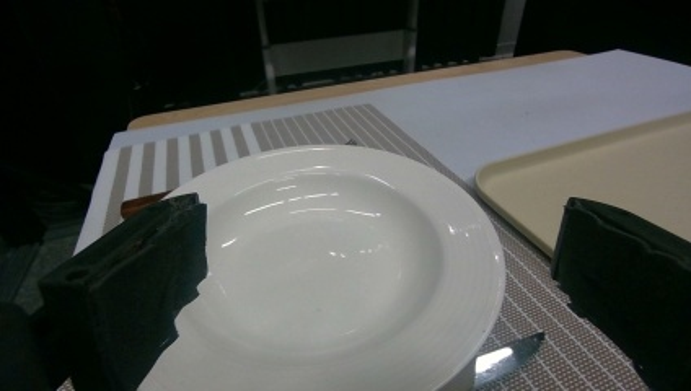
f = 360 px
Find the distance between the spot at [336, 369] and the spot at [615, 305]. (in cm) 11.0 centimetres
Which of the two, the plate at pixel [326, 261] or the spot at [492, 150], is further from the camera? the spot at [492, 150]
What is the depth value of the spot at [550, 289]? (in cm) 21.2 centimetres
